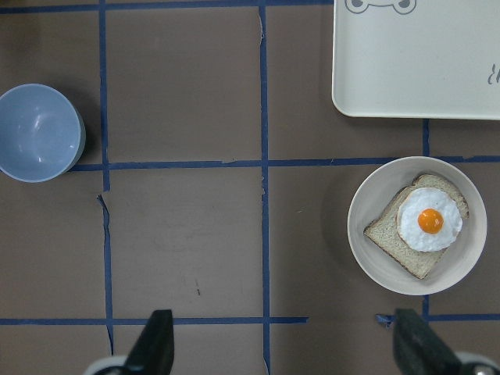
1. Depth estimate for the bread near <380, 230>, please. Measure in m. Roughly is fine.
0.52 m
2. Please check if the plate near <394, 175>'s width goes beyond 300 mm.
no
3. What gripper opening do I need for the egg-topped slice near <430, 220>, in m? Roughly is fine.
0.09 m
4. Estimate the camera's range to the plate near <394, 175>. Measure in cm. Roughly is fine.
53 cm
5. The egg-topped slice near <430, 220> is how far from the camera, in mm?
508 mm
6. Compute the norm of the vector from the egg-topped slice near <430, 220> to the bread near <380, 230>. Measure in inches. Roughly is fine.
3 in
